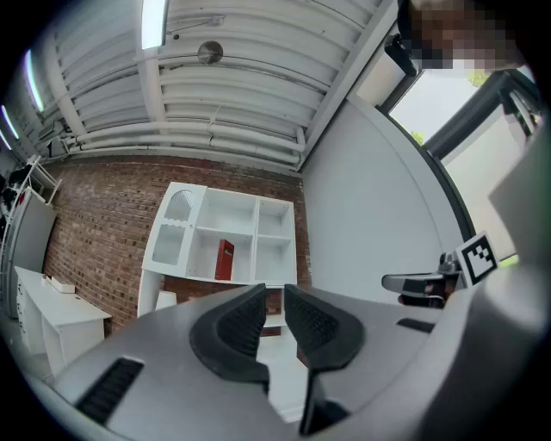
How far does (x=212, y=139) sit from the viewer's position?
1.165m

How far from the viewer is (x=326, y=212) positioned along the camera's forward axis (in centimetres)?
114.6

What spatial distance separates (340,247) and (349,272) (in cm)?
20.0

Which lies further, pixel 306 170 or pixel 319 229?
pixel 306 170

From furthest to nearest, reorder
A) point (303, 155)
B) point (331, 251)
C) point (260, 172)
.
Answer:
point (260, 172) > point (303, 155) > point (331, 251)

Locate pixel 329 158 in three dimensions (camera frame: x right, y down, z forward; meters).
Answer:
(0.546, -0.625, 1.187)

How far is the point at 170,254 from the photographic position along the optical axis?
654 mm

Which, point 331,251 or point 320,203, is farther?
point 320,203

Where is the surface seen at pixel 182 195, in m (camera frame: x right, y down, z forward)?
(-0.682, -0.175, 0.826)

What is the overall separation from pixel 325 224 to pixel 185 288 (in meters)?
1.305

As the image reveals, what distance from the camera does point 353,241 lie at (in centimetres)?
81.0

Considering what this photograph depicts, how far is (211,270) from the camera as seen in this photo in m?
0.911

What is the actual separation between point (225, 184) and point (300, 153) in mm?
932

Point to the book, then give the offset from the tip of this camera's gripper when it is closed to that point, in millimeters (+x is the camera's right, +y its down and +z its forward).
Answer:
[225,259], offset (-328, 202, 671)

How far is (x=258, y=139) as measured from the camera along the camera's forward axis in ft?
3.805

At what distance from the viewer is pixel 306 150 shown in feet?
4.878

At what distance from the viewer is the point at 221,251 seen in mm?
762

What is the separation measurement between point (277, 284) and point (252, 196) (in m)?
0.670
